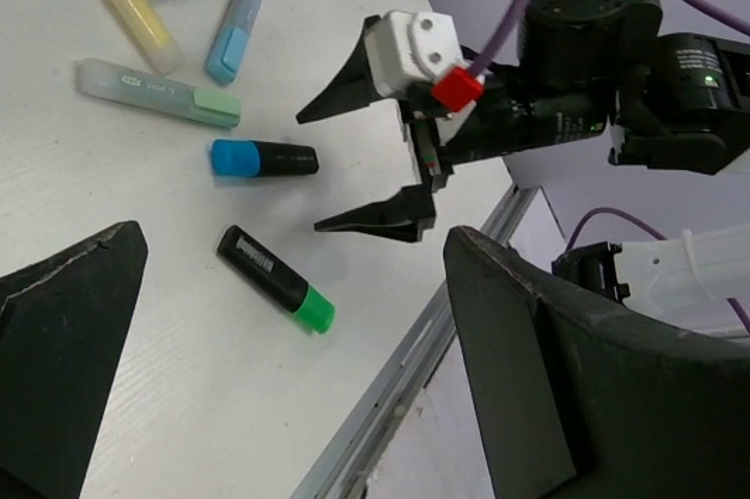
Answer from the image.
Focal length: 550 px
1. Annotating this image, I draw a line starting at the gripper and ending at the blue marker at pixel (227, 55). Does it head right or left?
left
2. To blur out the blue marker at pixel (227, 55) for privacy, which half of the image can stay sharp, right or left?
right
